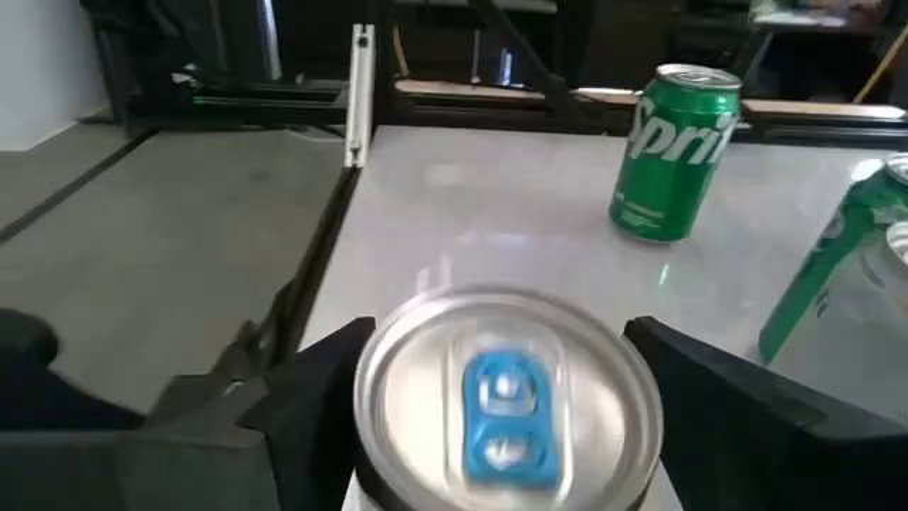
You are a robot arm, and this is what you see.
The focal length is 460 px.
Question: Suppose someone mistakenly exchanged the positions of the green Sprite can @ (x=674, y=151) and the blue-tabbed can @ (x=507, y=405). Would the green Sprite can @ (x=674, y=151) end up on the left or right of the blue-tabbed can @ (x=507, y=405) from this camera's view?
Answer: left

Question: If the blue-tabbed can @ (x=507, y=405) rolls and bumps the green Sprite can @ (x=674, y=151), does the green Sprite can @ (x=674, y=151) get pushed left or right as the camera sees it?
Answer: right

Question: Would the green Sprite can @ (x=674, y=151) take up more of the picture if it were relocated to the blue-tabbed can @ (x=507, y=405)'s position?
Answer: yes

